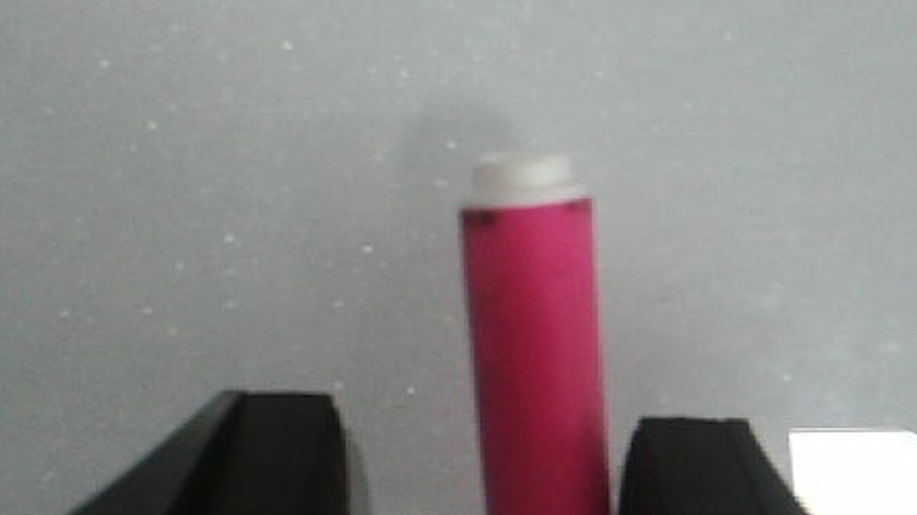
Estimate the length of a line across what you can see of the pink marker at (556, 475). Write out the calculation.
Real size ≈ 1.4 cm
Edge pixels: (484, 481), (608, 471)
Size in pixels = √((608 − 484)² + (481 − 471)²) = 124 px
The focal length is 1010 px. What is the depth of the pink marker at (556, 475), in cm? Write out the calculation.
Distance = focal length × real size ÷ size in pixels = 1010 × 1.4 ÷ 124 = 11.4 cm
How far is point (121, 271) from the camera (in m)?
0.122
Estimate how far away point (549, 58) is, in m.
0.125
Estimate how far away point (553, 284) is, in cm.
10.5
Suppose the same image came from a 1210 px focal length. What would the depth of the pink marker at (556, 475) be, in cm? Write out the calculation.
Distance = focal length × real size ÷ size in pixels = 1210 × 1.4 ÷ 124 = 13.7 cm
